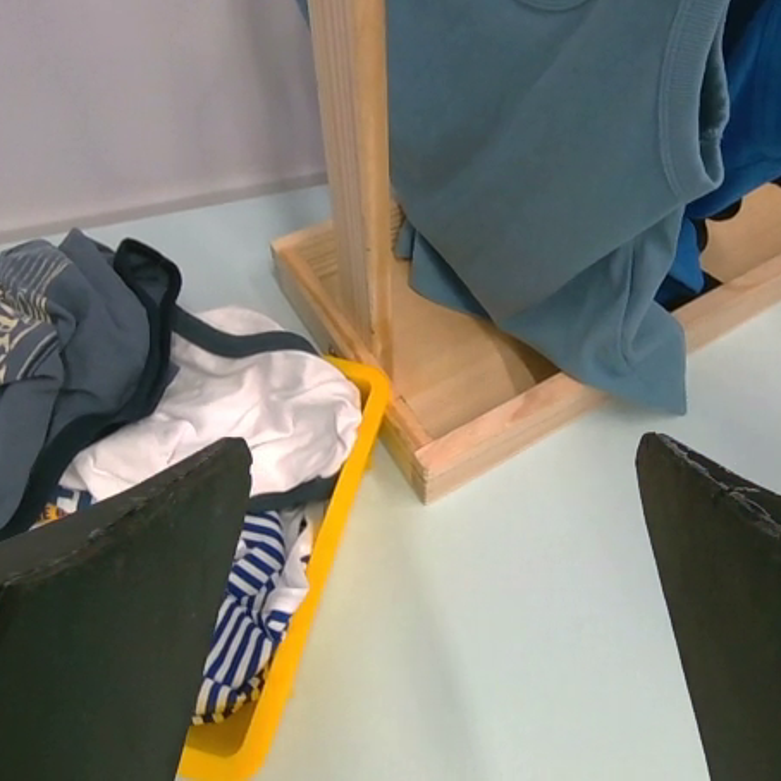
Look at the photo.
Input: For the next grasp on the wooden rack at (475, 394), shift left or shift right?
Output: right
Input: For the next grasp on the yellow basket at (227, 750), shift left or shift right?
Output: left
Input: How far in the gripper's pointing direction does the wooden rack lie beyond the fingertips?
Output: about 231 millimeters
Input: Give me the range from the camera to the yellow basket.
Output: about 317 millimeters
